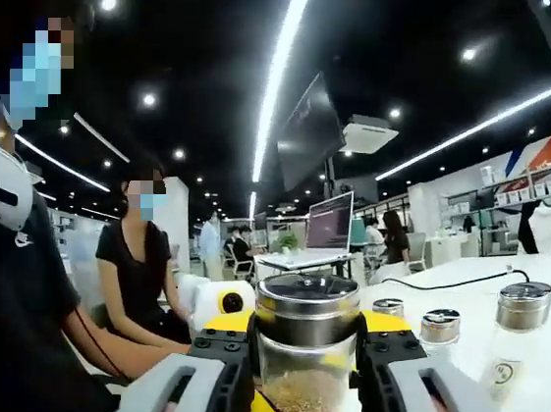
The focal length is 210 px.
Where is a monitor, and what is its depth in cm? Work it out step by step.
Pixel: (330, 215)
Edge pixels: (328, 247), (330, 199)
Size in pixels = √((330 - 328)² + (247 - 199)²) = 48 px
Real size ≈ 21.4 cm
Distance from the camera = focal length · real size / size in pixels = 210 · 21.4 / 48 = 93.6 cm
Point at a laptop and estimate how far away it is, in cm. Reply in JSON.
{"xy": [327, 238], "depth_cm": 87.9}
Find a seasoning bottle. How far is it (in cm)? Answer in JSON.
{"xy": [439, 323], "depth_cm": 15.4}
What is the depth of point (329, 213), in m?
0.906
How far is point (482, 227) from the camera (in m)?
2.614
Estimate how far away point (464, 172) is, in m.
4.321
